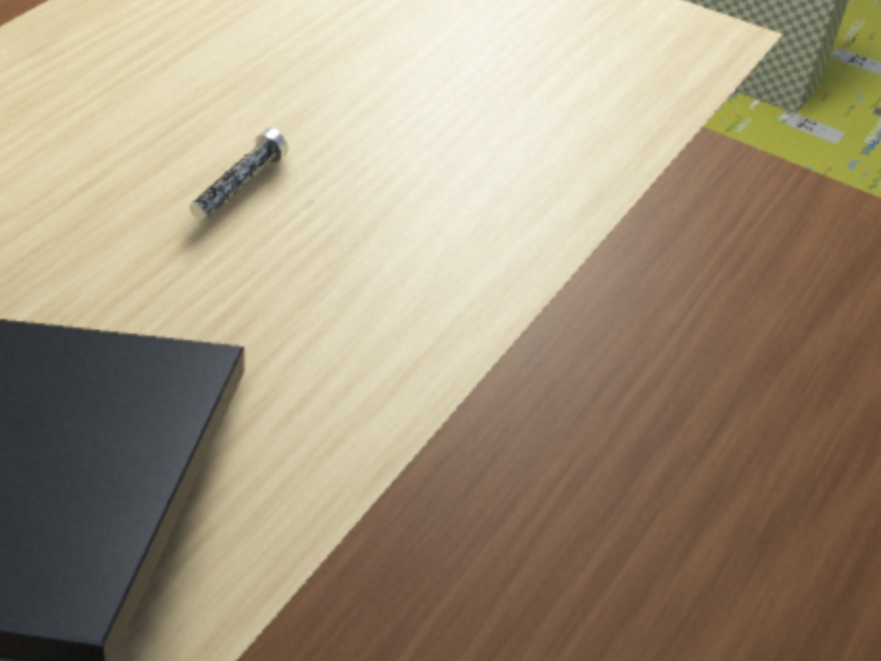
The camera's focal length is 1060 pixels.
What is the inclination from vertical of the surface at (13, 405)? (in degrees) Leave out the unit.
73
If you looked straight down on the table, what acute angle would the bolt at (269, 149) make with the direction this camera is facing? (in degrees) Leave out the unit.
27
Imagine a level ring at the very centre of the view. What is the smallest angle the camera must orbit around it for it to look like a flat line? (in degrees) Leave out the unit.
49
